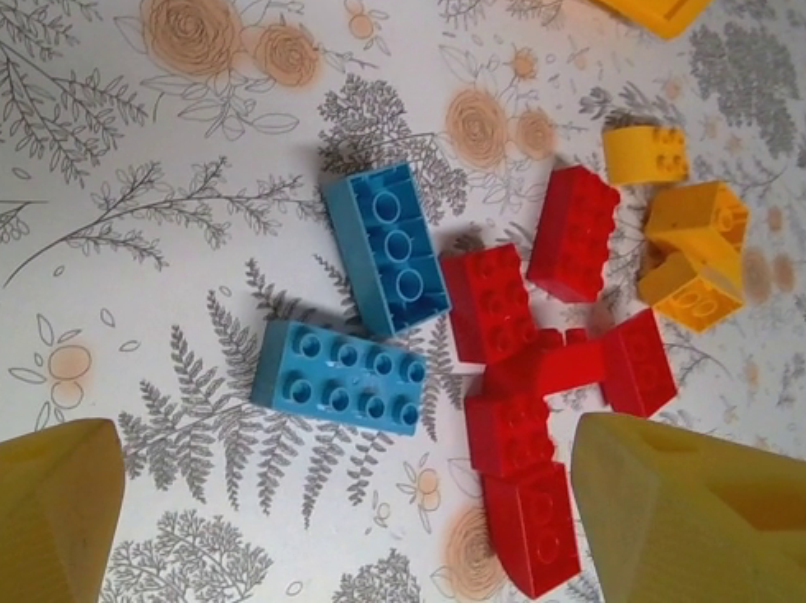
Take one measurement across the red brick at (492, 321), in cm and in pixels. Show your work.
Physical size: about 4.8 cm
Edges: (480, 250), (500, 360)
Apparent size = sqrt((500 - 480)^2 + (360 - 250)^2) = 112 px
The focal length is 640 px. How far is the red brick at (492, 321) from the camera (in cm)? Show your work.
Distance from the camera = focal length * physical size / apparent size = 640 * 4.8 / 112 = 27.4 cm
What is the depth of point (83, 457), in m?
0.081
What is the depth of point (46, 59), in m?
0.217
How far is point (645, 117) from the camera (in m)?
0.395
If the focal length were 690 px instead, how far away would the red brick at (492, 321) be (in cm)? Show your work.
Distance from the camera = focal length * physical size / apparent size = 690 * 4.8 / 112 = 29.6 cm
